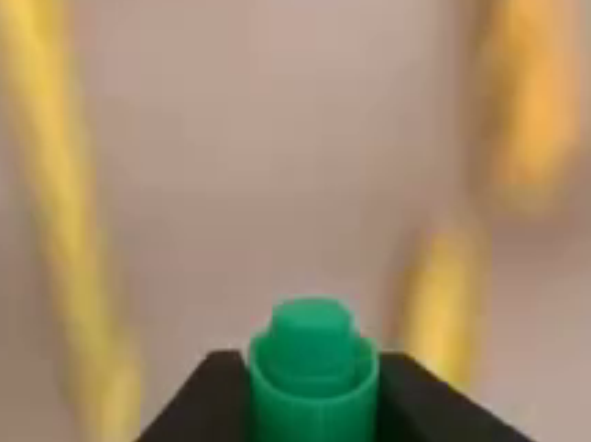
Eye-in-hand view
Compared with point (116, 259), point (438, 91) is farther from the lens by 3.5 centimeters.
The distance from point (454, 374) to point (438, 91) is 6.9 centimeters.
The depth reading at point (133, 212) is 19.1 centimeters.
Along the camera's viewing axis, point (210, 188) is 19.9 centimeters out.
